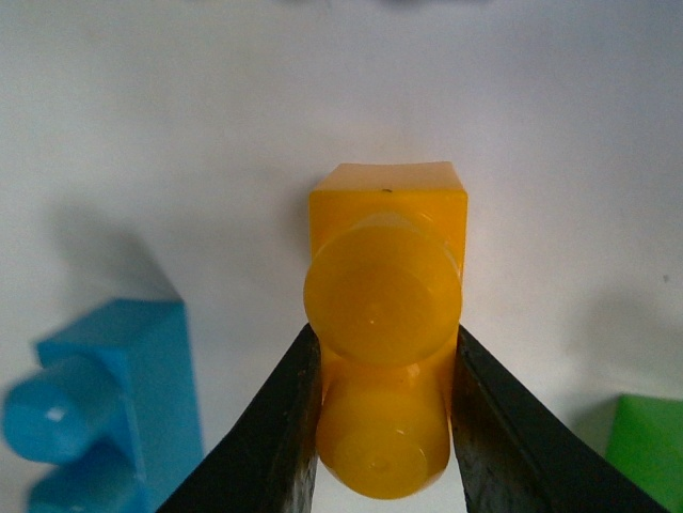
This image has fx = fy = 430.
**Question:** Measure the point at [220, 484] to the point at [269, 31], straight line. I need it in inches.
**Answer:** 5.1

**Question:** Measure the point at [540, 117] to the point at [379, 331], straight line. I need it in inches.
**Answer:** 3.6

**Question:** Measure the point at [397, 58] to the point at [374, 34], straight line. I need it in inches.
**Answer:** 0.4

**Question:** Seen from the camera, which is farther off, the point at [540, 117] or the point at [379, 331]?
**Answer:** point at [540, 117]

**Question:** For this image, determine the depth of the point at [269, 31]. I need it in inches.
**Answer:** 5.3

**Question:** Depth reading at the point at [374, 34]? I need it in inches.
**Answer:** 5.1

